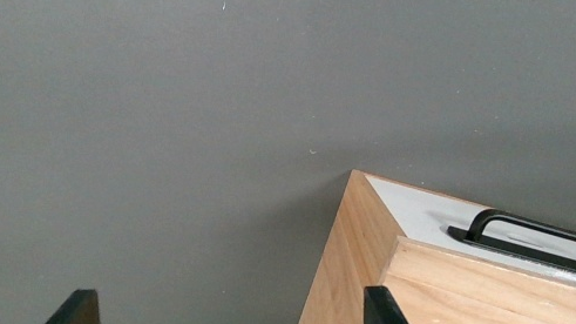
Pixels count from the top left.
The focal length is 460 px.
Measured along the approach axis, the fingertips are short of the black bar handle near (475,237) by 25 centimetres.
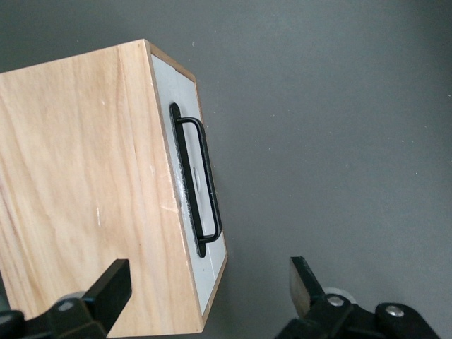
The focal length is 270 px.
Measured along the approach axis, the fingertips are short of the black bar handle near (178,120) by 19 centimetres.
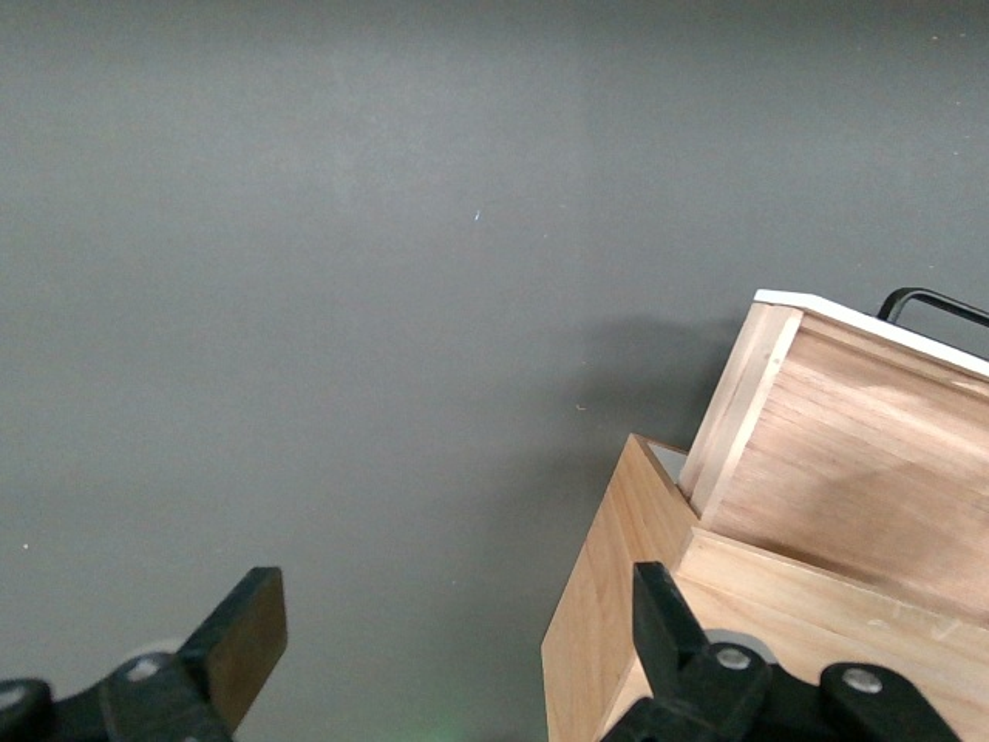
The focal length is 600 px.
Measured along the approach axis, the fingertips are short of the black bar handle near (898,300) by 25 centimetres.
